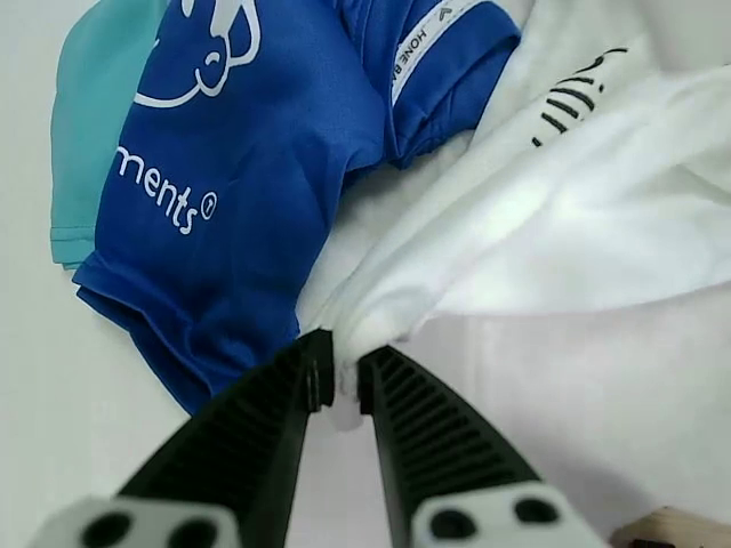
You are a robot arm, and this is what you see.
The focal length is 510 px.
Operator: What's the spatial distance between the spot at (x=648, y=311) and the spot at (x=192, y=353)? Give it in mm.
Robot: 191 mm
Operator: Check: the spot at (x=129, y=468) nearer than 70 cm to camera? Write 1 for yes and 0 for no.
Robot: 1
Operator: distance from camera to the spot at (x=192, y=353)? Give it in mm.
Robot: 236 mm
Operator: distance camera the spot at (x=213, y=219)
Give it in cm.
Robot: 21.7 cm
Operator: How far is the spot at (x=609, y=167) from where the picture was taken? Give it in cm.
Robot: 16.7 cm
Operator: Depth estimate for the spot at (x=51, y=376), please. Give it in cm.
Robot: 32.8 cm
